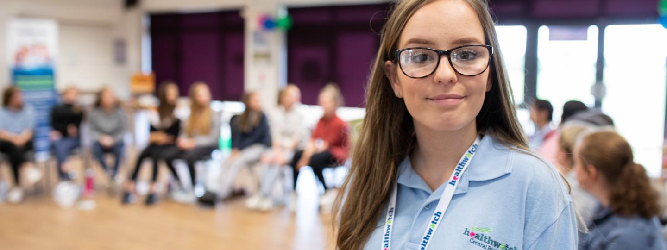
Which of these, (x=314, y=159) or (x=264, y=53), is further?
(x=264, y=53)

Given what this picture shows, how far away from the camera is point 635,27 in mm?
6625

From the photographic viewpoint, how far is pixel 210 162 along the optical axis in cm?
596

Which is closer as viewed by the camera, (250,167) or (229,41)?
(250,167)

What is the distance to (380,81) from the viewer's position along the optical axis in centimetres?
122

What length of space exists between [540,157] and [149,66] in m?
10.8

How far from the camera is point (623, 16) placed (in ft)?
21.7

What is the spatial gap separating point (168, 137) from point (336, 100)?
2.08 m

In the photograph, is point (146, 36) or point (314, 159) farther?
point (146, 36)

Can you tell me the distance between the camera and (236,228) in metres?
4.88

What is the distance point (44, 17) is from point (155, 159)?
4949 mm

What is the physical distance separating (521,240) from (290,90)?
492 centimetres

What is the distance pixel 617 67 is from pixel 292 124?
4.21 metres

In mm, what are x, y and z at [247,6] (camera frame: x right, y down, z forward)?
(-1460, -2009, 9102)

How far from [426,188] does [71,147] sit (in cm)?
621

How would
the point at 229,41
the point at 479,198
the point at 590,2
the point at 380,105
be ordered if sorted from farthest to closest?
the point at 229,41, the point at 590,2, the point at 380,105, the point at 479,198

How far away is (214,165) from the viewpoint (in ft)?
23.2

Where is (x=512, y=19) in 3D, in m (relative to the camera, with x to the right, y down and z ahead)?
(2.42, -1.43, 7.28)

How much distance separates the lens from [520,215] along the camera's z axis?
1.01 meters

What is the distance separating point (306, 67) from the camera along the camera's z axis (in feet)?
29.4

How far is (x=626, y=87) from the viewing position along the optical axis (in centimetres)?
688

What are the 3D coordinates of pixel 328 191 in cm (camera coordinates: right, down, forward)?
(-5, 69, 555)

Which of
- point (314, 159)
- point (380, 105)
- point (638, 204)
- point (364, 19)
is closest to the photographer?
point (380, 105)
